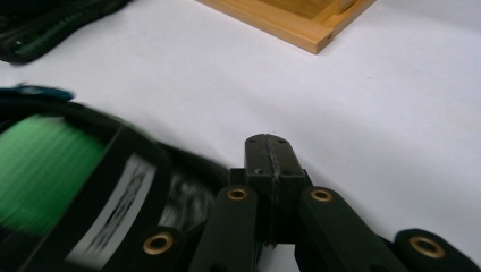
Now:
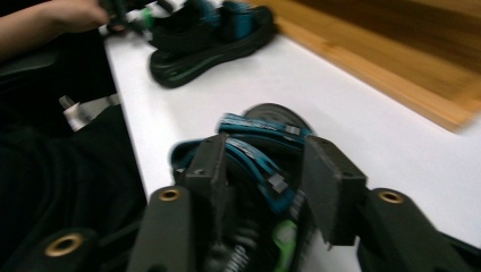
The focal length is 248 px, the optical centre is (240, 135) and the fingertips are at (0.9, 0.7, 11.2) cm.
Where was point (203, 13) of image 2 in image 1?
out of view
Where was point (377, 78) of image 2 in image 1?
[243, 10]
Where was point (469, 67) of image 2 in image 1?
out of view
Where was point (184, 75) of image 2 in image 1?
[35, 45]
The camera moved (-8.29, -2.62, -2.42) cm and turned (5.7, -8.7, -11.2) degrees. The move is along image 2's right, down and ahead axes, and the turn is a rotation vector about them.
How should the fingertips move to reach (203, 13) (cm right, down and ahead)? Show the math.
Match in image 1: out of view, so can't triangulate
Depth by eye ≈ 29.0 cm
Right of the camera ≈ -4.3 cm
Down from the camera ≈ -14.5 cm
From the fingertips = (right, down, depth) - fingertips = (-4.3, -14.5, 29.0) - (0.9, 0.7, 11.2) = (-5.2, -15.2, 17.8) cm
Between the fingers? no
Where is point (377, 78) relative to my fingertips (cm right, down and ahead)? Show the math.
Match in image 1: (243, 10)
Lens distortion: small
Corrected for the turn = (243, 10) rotated by (-5.7, 8.7, 11.2) degrees = (301, 44)
Parallax in x = 301 - 377 = -76 px
Pixels from centre = 301 - 240 = 61 px
Depth = (focal length * move right - pixels from centre * move ahead) / parallax = (248 * (-8.29) - 61 * (-2.42)) / (-76) = (-2055.92 - (-147.62)) / (-76) = -1908.3 / (-76) = 25.1 cm
Right of the camera = (x - centre x) * depth / focal length = (377 - 240) * 25.1 / 248 = 13.9 cm
Down from the camera = (y - centre y) * depth / focal length = (78 - 135) * 25.1 / 248 = -5.8 cm
From the fingertips = (right, down, depth) - fingertips = (13.9, -5.8, 25.1) - (0.9, 0.7, 11.2) = (13.0, -6.5, 13.9) cm
Between the fingers? no
